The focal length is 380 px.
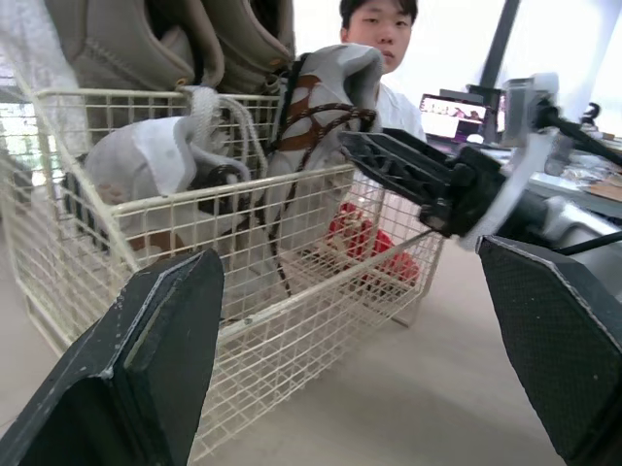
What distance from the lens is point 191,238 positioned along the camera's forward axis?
0.647 feet

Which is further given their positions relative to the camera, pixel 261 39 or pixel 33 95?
pixel 261 39

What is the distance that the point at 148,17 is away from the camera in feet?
0.663

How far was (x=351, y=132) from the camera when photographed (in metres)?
0.253

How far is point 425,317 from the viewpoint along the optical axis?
37.0 centimetres

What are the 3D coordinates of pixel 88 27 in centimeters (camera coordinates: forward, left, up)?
(18.8, 11.1, 10.1)

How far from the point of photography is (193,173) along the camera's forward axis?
0.190 m

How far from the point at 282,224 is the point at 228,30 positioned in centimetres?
13.1

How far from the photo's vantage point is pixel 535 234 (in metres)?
0.237

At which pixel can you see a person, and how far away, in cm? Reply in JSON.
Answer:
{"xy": [381, 30], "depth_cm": 82.3}

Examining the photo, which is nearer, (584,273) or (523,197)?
(584,273)

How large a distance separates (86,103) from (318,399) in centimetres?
22.7

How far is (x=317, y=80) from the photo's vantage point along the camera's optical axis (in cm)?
27.3

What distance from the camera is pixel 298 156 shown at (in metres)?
0.267

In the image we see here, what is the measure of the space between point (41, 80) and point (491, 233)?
26.2 centimetres

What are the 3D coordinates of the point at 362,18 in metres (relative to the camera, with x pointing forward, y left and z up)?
(0.823, -0.099, 0.456)

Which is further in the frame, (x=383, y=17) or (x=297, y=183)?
(x=383, y=17)

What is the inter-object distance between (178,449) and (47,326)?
0.839 feet
